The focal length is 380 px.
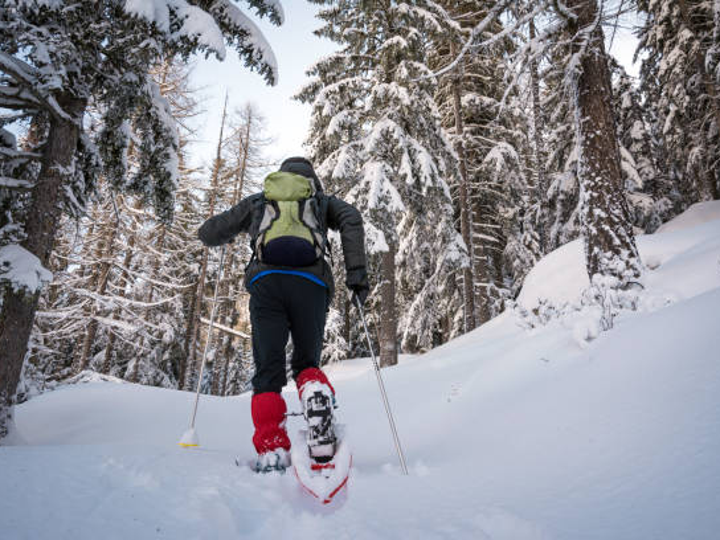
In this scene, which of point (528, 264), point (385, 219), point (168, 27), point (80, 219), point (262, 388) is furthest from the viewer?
point (528, 264)

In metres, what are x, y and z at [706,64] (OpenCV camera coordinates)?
(10.94, -6.50, 12.05)

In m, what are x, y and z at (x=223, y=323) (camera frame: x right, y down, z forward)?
(-6.64, 2.60, 18.43)

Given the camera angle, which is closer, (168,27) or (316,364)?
(316,364)

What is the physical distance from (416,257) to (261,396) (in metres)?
10.8

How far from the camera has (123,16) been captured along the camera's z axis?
4145mm

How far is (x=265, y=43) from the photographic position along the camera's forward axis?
5.44 meters

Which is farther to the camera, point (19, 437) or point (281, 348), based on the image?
point (19, 437)

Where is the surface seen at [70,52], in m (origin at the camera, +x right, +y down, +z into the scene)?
(-3.28, -2.47, 4.30)

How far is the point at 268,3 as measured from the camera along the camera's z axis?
5672 mm

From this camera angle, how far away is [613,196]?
16.8 feet

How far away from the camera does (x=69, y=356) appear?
15897mm

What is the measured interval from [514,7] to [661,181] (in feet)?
51.4

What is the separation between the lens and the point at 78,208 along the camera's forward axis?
18.2 ft

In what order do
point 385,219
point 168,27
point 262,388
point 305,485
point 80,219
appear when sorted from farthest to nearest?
point 385,219
point 80,219
point 168,27
point 262,388
point 305,485

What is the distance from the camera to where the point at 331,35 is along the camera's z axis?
12.1 meters

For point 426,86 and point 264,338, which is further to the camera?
point 426,86

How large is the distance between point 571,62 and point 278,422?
581 centimetres

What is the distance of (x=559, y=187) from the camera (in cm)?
1446

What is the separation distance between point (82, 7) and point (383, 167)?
640 centimetres

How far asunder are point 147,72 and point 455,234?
890 centimetres

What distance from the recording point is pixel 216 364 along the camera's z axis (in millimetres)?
16869

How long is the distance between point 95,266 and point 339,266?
8.36 metres
